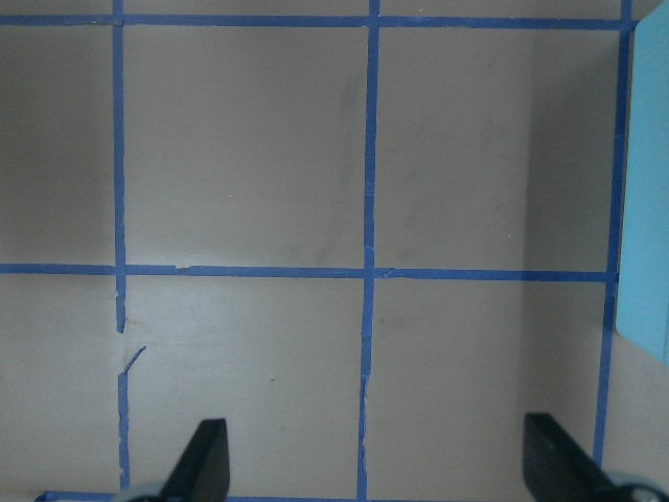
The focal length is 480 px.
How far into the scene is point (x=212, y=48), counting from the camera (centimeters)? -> 46.4 cm
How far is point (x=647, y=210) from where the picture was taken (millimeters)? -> 430 mm
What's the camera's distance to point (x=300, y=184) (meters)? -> 0.475 m
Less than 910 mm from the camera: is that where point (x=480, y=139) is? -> yep
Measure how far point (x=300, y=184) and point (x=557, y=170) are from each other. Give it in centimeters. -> 25.2 cm
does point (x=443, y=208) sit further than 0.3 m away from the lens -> yep
